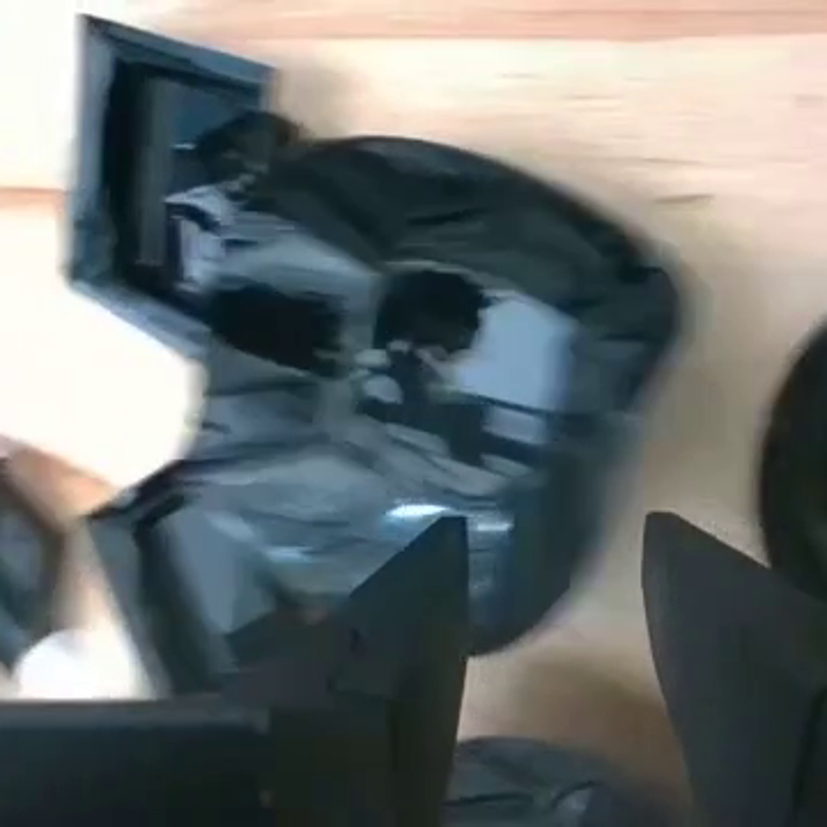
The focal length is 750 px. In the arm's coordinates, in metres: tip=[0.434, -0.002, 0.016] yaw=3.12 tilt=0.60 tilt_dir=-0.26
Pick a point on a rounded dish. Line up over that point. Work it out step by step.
Rounded dish: pixel (430, 345)
Where the gripper would land: (566, 543)
Error right in the image ≈ -0.023 m
Error up in the image ≈ 0.029 m
Image right, in the arm's axes = (cos(yaw), sin(yaw)) = (cos(3.12), sin(3.12)) = (-1.000, 0.022)
Image up, in the arm's axes = (-sin(yaw), cos(yaw)) = (-0.022, -1.000)
Move = error right · image right + error up · image up = -0.023 · (-1.000, 0.022) + 0.029 · (-0.022, -1.000) = (0.022, -0.030) m
New position = tip + move = (0.434, -0.002) + (0.022, -0.030) = (0.456, -0.032) m
Length of the move = √(0.022² + (-0.030)²) = 0.037 m
Lined up before moving (within 0.02 m)? 0.037 ≥ 0.02, so no
